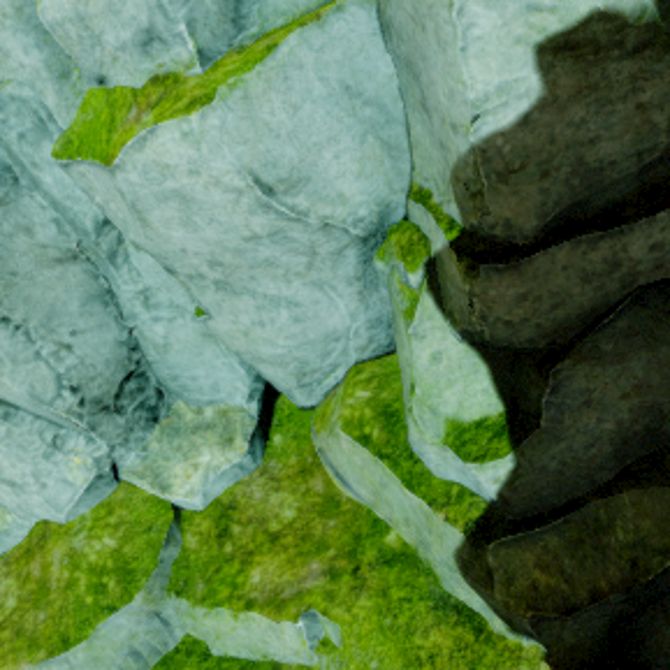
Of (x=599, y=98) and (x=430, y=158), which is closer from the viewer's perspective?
(x=599, y=98)

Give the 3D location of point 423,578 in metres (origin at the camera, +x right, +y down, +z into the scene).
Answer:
(0.62, 1.87, 5.95)

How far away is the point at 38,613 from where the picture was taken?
667 centimetres

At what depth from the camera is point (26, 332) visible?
249 inches

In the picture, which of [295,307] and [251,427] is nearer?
[295,307]

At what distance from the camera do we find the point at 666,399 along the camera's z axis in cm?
492

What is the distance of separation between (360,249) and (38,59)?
2951 mm

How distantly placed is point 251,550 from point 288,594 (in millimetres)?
602

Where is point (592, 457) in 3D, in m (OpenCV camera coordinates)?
(1.58, 0.77, 5.09)

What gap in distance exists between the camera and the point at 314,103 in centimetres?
492

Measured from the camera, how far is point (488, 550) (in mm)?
5303

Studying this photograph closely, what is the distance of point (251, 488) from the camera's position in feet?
23.2

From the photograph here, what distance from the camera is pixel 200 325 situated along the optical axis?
22.8 feet

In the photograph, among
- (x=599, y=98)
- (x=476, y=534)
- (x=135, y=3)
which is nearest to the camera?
(x=599, y=98)

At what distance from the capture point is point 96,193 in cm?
573

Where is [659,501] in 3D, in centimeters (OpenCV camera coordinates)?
(194, 103, 502)

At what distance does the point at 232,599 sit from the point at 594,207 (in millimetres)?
4267

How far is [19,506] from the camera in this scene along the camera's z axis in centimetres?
711

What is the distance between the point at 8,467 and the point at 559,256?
5392 mm

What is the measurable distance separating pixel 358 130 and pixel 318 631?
3.89 m

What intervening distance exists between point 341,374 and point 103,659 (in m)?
3.39

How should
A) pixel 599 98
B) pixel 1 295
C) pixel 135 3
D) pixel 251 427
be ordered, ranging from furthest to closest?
pixel 251 427, pixel 1 295, pixel 135 3, pixel 599 98

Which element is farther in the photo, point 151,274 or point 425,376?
point 151,274
